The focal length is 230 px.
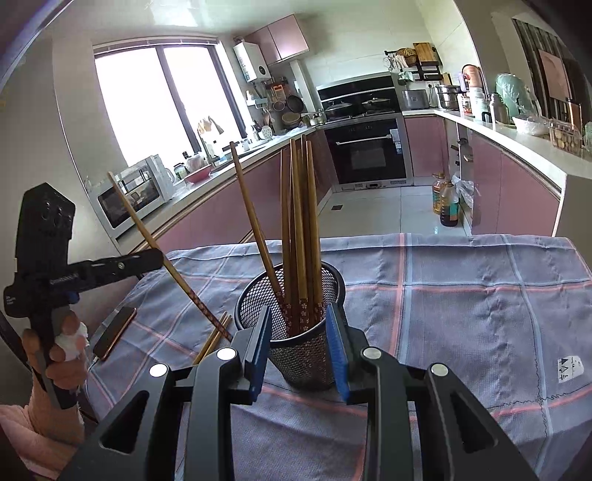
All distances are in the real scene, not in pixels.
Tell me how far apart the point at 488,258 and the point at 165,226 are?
0.982m

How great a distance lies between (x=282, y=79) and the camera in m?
2.237

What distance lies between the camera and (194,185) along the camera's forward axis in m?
1.084

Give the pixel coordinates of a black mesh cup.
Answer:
(296, 355)

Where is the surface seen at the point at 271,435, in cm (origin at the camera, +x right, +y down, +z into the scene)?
(-2.4, 16.6, 16.2)

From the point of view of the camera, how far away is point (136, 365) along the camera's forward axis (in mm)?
273

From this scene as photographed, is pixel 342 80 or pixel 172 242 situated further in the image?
pixel 342 80

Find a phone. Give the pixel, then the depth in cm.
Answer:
(115, 333), 34.8 cm

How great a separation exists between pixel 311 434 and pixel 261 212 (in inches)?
51.75

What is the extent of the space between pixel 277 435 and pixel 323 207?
7.347 ft

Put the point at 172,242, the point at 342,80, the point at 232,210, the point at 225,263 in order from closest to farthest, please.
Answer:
the point at 225,263 < the point at 172,242 < the point at 232,210 < the point at 342,80

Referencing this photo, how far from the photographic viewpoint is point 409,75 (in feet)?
5.468

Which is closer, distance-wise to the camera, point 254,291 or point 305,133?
point 254,291

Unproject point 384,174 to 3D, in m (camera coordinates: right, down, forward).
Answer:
(0.917, -0.855, 2.157)

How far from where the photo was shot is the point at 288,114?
2.409m

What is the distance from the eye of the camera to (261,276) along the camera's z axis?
0.208 metres

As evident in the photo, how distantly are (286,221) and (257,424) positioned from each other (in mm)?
198

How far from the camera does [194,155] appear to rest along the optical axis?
1.415 m

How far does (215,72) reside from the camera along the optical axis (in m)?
1.737
